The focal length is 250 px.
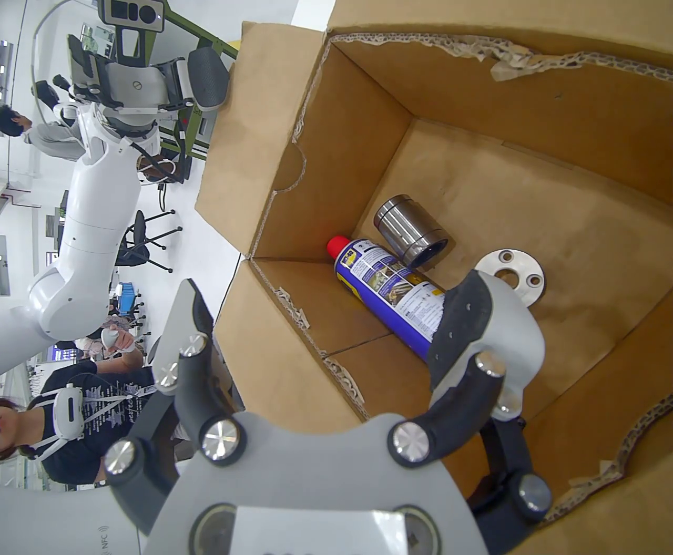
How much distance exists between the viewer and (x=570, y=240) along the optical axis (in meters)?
0.201

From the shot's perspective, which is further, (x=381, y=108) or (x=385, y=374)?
(x=381, y=108)

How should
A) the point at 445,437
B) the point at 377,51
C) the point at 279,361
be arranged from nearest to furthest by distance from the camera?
the point at 445,437
the point at 377,51
the point at 279,361

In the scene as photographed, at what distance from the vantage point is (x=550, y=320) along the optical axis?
211 mm

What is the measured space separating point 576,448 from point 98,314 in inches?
23.79

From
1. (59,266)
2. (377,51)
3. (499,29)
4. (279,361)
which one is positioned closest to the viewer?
(499,29)

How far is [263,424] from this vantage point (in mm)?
61

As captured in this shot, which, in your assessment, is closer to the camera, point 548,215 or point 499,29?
point 499,29

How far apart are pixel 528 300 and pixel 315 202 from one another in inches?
9.18

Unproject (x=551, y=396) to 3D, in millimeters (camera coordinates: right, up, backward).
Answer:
(207, -118, -209)

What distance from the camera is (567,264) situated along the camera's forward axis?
203 mm

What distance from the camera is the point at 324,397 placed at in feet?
0.642

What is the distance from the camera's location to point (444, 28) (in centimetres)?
12.8

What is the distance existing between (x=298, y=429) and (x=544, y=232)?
0.282 metres

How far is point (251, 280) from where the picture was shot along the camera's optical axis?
0.275 meters

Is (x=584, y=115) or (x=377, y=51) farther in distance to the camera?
(x=377, y=51)

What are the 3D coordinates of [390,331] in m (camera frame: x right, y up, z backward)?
(0.071, -0.072, -0.276)

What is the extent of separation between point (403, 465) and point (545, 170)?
279mm

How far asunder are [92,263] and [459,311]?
1.656 feet

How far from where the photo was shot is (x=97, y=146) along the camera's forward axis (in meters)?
0.328

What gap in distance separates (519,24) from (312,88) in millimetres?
160

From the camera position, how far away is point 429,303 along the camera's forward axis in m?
0.237

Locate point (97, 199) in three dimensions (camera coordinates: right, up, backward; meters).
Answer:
(-0.328, 0.098, -0.347)
